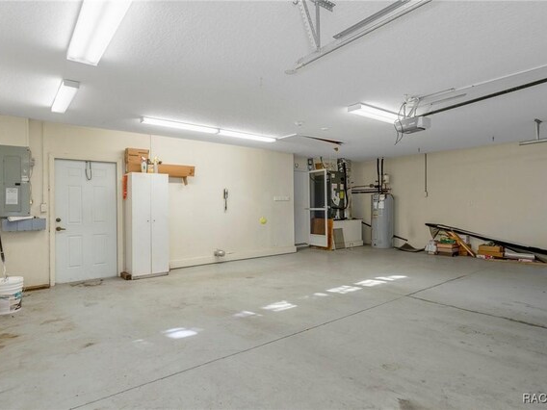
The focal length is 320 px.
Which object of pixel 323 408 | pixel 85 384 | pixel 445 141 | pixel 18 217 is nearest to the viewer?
pixel 323 408

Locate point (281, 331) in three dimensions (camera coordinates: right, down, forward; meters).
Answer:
(0.09, 1.27, 3.18)

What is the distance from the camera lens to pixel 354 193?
10.1 m

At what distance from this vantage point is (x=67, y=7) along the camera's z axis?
221 centimetres

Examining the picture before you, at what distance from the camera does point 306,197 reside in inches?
359

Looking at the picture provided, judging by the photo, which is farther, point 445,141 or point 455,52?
point 445,141

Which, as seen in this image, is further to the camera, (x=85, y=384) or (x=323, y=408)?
(x=85, y=384)

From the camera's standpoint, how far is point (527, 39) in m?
2.53

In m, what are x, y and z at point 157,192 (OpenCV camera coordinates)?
(-2.06, -0.21, 5.73)

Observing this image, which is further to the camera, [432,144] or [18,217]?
[432,144]

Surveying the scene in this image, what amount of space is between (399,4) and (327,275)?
453cm

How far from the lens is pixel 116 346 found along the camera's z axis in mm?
2925

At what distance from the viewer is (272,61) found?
2.99 metres

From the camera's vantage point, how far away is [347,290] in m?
4.64

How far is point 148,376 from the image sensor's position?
7.87 feet

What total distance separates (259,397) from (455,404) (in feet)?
4.13

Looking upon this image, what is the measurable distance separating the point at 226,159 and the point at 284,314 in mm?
4290

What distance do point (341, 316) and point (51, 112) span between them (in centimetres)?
482

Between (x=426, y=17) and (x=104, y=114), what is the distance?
4.36 m

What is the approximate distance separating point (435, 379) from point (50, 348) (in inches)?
128

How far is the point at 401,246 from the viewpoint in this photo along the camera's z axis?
8852mm

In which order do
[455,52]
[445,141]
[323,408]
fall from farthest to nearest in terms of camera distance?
1. [445,141]
2. [455,52]
3. [323,408]

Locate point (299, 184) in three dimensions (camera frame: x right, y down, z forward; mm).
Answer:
(745, -597, 9102)
